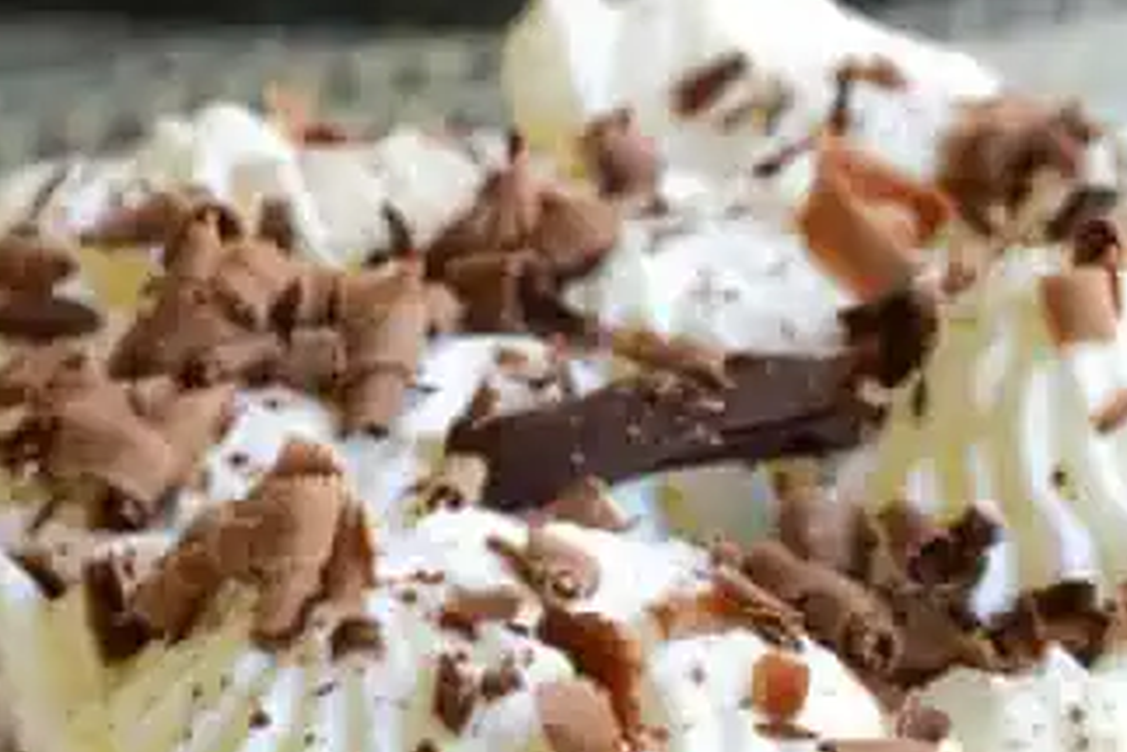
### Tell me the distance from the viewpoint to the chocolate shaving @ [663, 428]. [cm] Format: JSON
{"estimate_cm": 39.1}

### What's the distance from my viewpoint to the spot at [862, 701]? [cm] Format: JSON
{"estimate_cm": 36.7}

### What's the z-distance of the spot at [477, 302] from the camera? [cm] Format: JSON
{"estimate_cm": 40.1}

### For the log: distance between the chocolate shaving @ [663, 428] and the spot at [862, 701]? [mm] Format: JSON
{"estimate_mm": 31}

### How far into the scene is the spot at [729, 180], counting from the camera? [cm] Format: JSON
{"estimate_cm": 41.6}

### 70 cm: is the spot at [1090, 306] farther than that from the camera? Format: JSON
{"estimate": false}

